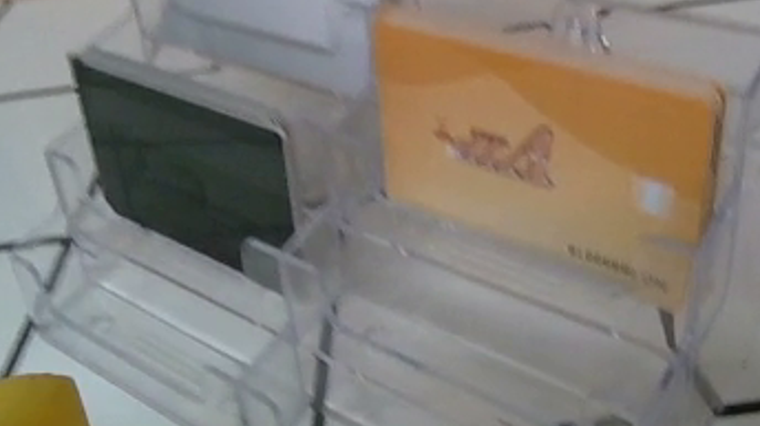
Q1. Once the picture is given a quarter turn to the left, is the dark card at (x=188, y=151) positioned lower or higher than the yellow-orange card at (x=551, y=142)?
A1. lower

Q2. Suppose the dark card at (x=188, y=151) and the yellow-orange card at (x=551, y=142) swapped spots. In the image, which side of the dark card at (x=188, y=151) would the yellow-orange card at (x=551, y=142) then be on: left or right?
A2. left

